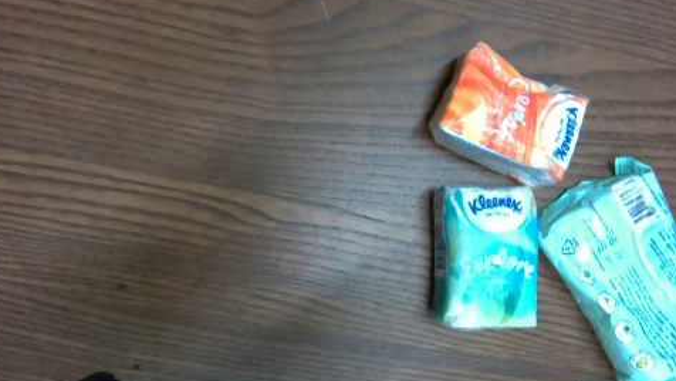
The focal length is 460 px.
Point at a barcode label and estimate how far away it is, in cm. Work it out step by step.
Pixel: (632, 192)
Opposite edges: (624, 180), (650, 221)
Size in pixels = √((650 - 624)² + (221 - 180)²) = 49 px
Real size ≈ 2.7 cm
Distance = focal length × real size / size in pixels = 460 × 2.7 / 49 = 25.3 cm
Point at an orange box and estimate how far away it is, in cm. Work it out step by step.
Pixel: (509, 118)
Opposite edges: (449, 88), (573, 150)
Size in pixels = √((573 - 449)² + (150 - 88)²) = 139 px
Real size ≈ 7.4 cm
Distance = focal length × real size / size in pixels = 460 × 7.4 / 139 = 24.5 cm
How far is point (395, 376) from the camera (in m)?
0.26
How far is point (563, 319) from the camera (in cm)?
27.5
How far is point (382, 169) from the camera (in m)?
0.26
